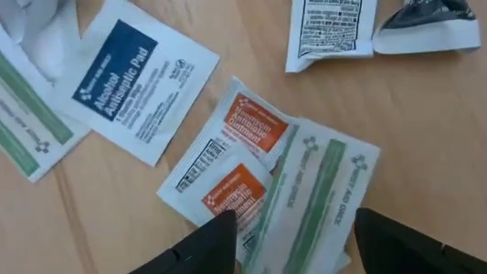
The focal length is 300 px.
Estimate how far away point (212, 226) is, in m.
0.089
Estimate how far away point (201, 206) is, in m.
0.114
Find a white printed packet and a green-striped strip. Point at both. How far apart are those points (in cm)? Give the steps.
White printed packet: pixel (129, 88), depth ≈ 11.6 cm
Green-striped strip: pixel (15, 83), depth ≈ 11.9 cm
Difference in the image plane ≈ 4.9 cm
Depth difference = 11.9 - 11.6 = 0.3 cm
Total distance = √(difference in the image plane² + depth difference²) = √(4.9² + 0.3²) = 4.9 cm
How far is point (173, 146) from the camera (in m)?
0.117
